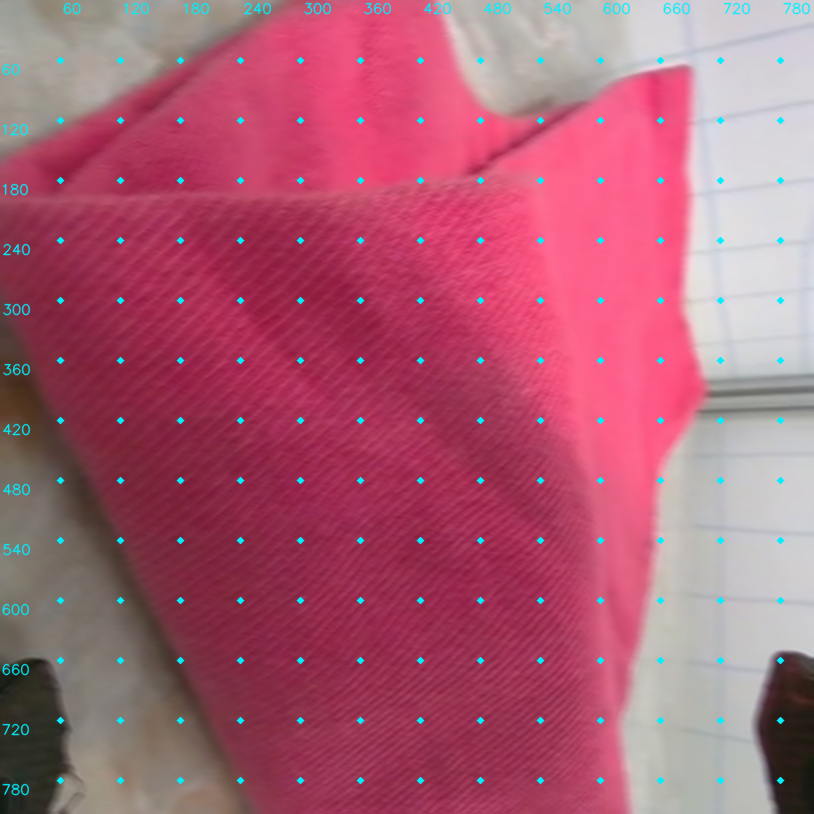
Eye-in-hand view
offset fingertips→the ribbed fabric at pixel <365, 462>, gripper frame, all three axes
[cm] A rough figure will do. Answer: 1 cm left; 3 cm up; 1 cm forward
